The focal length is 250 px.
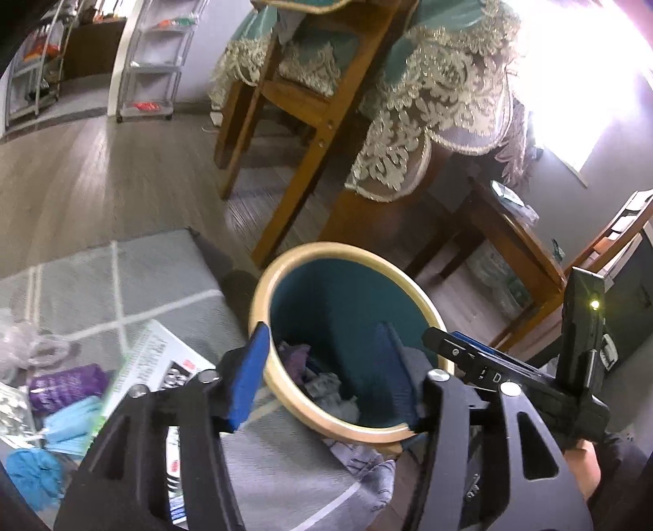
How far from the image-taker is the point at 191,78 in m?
1.003

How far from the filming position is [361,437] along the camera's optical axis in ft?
0.570

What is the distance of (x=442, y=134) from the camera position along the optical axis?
279 millimetres

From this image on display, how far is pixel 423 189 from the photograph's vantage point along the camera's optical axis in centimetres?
37.8

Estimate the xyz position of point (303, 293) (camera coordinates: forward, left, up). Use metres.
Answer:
(0.363, 0.030, -0.038)

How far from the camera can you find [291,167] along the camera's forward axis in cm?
110.4

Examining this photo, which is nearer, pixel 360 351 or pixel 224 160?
pixel 360 351

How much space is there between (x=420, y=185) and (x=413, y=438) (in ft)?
1.138

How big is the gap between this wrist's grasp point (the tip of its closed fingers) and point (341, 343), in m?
0.345

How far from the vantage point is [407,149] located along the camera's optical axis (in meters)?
0.320

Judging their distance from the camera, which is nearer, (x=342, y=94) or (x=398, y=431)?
(x=398, y=431)

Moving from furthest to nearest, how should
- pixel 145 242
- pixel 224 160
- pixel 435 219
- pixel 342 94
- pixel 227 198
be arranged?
pixel 435 219, pixel 224 160, pixel 227 198, pixel 342 94, pixel 145 242

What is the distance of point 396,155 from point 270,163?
847 millimetres

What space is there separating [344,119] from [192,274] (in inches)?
13.32

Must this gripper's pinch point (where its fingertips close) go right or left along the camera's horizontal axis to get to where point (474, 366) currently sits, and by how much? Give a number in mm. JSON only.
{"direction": "right", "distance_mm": 94}

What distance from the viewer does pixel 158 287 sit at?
0.729 feet

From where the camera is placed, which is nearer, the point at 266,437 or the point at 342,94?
the point at 266,437

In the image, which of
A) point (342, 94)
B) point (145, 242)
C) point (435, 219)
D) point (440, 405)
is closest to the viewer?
point (440, 405)

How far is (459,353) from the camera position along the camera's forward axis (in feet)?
0.518

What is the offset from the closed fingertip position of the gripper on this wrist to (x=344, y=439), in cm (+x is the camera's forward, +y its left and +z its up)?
(4.2, -1.7, -10.7)

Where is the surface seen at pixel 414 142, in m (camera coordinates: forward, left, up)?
(0.309, -0.128, 0.177)

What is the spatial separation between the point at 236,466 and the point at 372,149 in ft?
1.389

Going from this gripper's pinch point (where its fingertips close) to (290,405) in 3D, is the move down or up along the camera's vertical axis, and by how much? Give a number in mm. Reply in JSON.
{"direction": "down", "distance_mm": 76}

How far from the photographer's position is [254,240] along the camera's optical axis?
677 mm

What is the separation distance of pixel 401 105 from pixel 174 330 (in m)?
0.391

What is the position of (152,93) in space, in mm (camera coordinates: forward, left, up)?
(929, 990, 1003)

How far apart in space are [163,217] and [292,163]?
71.9cm
